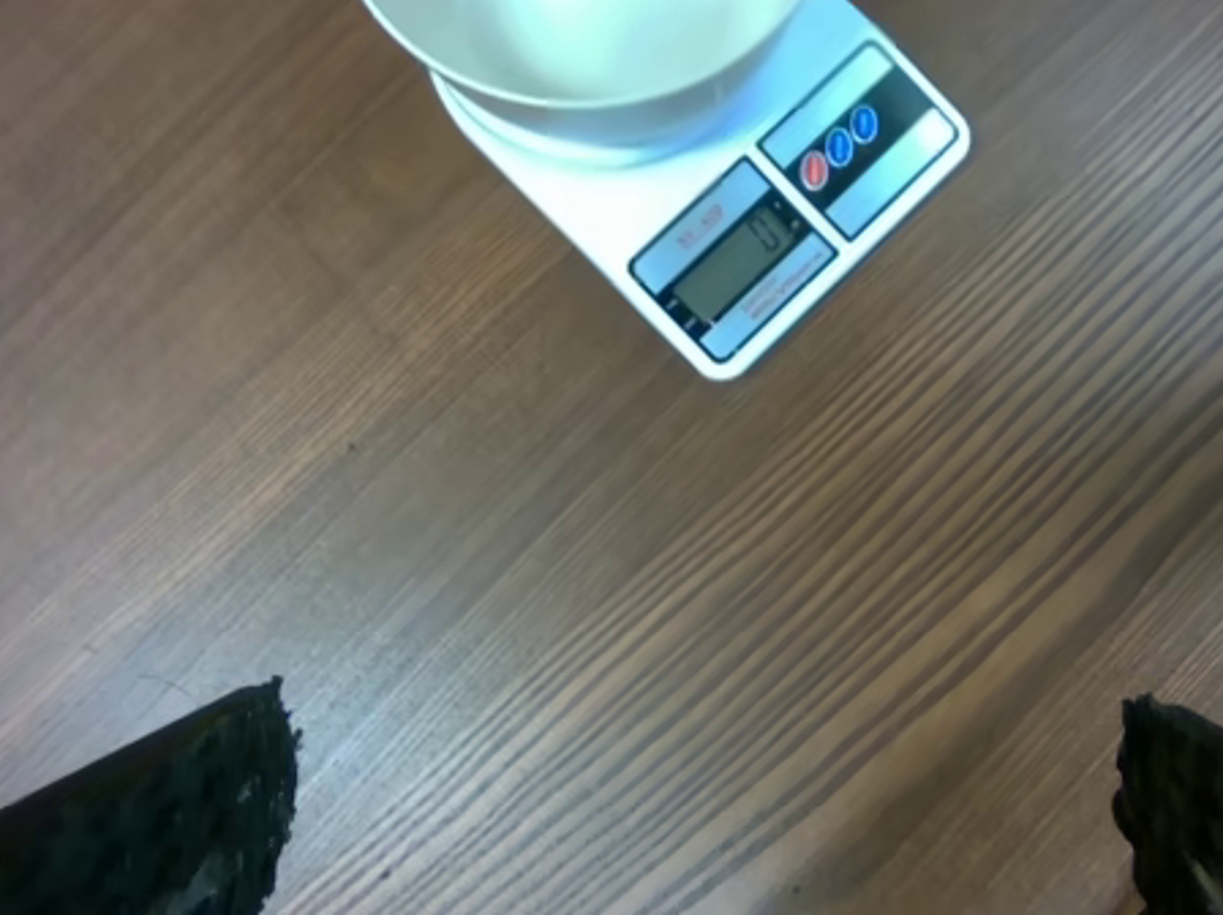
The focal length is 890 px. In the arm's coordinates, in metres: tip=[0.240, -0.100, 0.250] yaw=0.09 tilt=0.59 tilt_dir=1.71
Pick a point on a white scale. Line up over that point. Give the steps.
White scale: pixel (725, 230)
Going straight down, the gripper lands at: (738, 601)
Error right in the picture ~ -0.007 m
Error up in the picture ~ 0.146 m
Picture right, in the arm's axes = (cos(yaw), sin(yaw)) = (cos(0.09), sin(0.09)) = (0.996, 0.090)
Picture up, in the arm's axes = (-sin(yaw), cos(yaw)) = (-0.090, 0.996)
Move = error right * picture right + error up * picture up = -0.007 * (0.996, 0.090) + 0.146 * (-0.090, 0.996) = (-0.020, 0.145) m
Goal = tip + move = (0.240, -0.100) + (-0.020, 0.145) = (0.220, 0.045) m
Length of the move = sqrt((-0.020)**2 + 0.145**2) = 0.146 m
Already lined up (within 0.02 m)? 0.146 >= 0.02, so no
